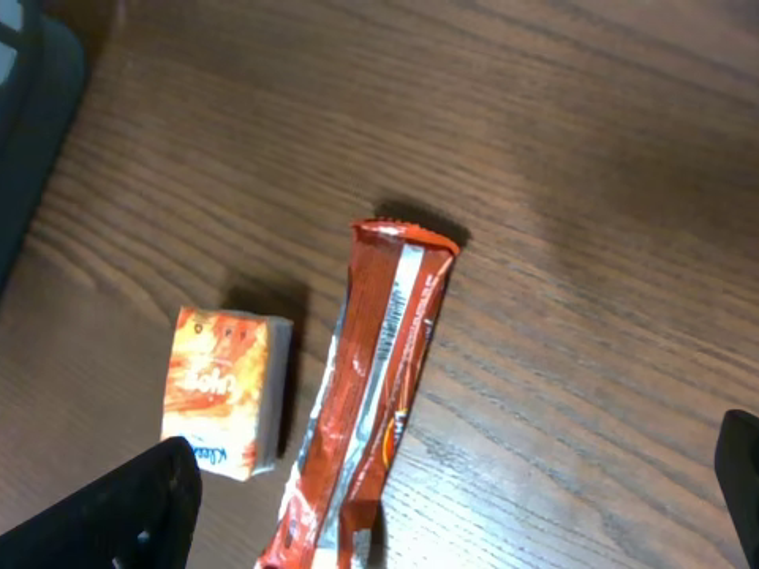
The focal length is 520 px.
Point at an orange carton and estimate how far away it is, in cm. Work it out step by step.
Position in the image: (226, 392)
Opposite edges: (216, 473), (233, 312)
Span in pixels = sqrt((233 - 216)**2 + (473 - 312)**2) = 162 px
Actual span ~ 7.3 cm
Depth = focal length * actual span / span in pixels = 520 * 7.3 / 162 = 23.4 cm
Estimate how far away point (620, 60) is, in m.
0.231
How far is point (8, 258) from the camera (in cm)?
31.4
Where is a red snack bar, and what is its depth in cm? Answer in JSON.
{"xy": [364, 388], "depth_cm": 21.8}
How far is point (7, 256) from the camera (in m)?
0.312
